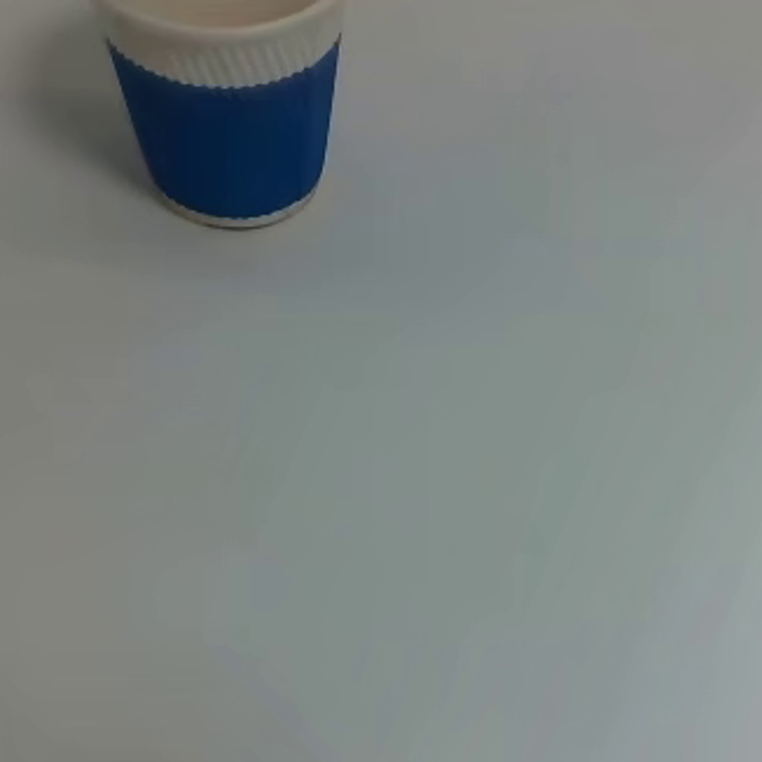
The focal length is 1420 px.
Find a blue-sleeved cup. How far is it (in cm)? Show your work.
Pixel: (216, 57)
Edges: (113, 61), (337, 61)
Apparent span = 337 − 113 = 224 px
Real span ≈ 5.2 cm
Distance = focal length × real span ÷ apparent span = 1420 × 5.2 ÷ 224 = 33.0 cm
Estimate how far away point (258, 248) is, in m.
0.37
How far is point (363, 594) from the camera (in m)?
0.31
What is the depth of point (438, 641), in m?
0.31
